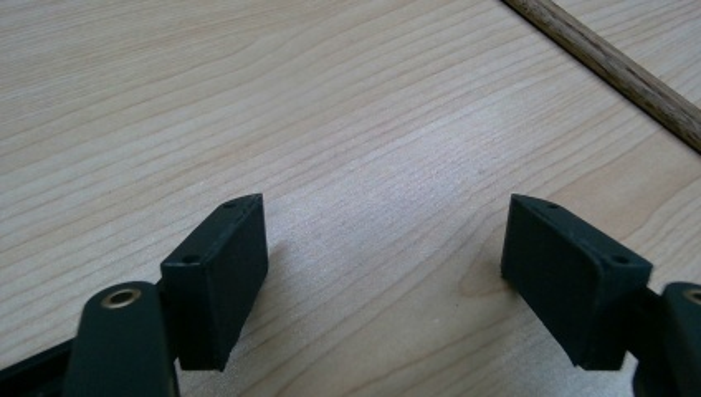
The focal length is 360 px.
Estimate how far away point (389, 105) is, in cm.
13.8
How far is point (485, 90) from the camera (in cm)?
14.2
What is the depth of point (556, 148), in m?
0.129
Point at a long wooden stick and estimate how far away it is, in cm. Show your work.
Position in the image: (640, 86)
Edges: (601, 76), (621, 51)
Size in pixels = sqrt((621 - 601)^2 + (76 - 51)^2) = 32 px
Real size: about 1.3 cm
Depth = focal length * real size / size in pixels = 360 * 1.3 / 32 = 14.6 cm
